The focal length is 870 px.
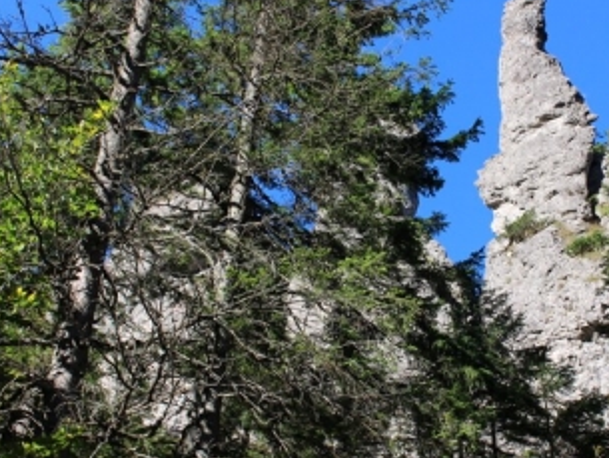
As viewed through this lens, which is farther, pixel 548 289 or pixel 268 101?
pixel 548 289

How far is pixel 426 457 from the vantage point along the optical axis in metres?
12.2

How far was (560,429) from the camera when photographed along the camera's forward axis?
1905cm

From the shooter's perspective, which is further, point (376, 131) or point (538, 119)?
point (538, 119)

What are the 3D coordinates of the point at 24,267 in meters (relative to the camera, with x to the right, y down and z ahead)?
(-1.60, 0.22, 5.27)

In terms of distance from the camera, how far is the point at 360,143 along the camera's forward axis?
1042 centimetres

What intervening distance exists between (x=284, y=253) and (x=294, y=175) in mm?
1478

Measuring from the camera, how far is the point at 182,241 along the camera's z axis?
6646 millimetres

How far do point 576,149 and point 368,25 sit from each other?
45050 mm

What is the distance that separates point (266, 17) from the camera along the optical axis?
9593 millimetres

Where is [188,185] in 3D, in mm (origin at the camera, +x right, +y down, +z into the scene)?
(-961, -367, 7515)

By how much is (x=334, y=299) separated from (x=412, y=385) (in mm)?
2756

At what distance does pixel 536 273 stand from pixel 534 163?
10794 mm

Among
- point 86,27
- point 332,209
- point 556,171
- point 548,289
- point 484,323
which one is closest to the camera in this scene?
point 86,27

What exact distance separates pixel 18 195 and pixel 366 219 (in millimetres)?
5574

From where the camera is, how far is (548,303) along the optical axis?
43763 millimetres

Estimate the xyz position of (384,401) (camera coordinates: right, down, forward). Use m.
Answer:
(0.71, 1.52, 7.63)

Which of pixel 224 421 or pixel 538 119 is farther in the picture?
pixel 538 119

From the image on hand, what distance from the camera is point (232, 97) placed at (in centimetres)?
868

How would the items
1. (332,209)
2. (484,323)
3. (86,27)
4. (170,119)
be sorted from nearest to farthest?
(86,27)
(170,119)
(332,209)
(484,323)

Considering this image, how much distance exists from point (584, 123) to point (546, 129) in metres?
2.45

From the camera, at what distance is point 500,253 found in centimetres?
5083

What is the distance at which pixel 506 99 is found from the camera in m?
58.8
